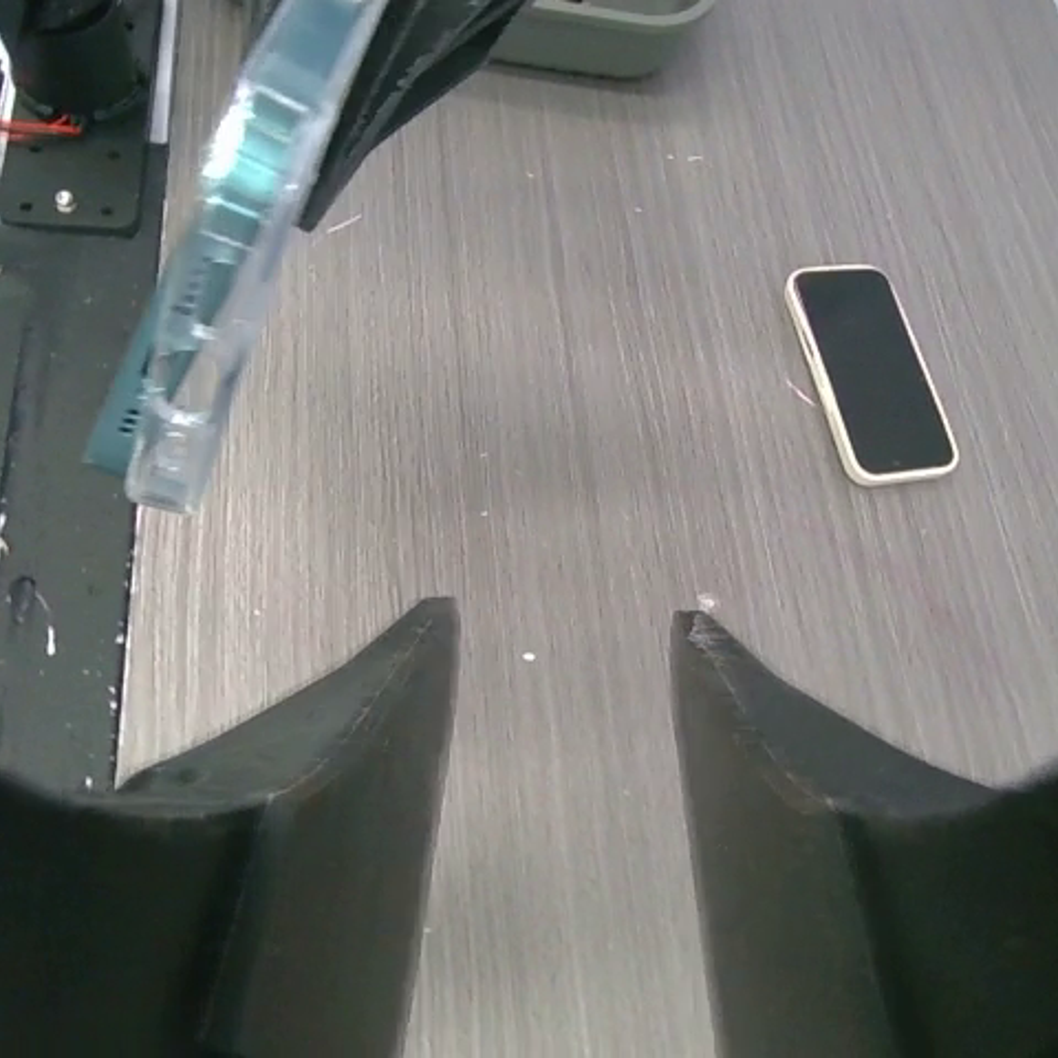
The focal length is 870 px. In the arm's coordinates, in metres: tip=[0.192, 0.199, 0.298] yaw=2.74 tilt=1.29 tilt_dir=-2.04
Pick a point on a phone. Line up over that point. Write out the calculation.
Phone: pixel (893, 439)
Spot straight below the gripper: (429, 801)
Error right in the picture ≈ 0.260 m
Error up in the picture ≈ 0.214 m
Picture right, in the arm's axes = (cos(yaw), sin(yaw)) = (cos(2.74), sin(2.74)) = (-0.920, 0.391)
Picture up, in the arm's axes = (-sin(yaw), cos(yaw)) = (-0.391, -0.920)
Move = error right × picture right + error up × picture up = 0.260 × (-0.920, 0.391) + 0.214 × (-0.391, -0.920) = (-0.323, -0.095) m
New position = tip + move = (0.192, 0.199) + (-0.323, -0.095) = (-0.131, 0.104) m
Distance to move = √((-0.323)² + (-0.095)²) = 0.337 m
Lined up before the move (within 0.02 m)? 0.337 ≥ 0.02, so no
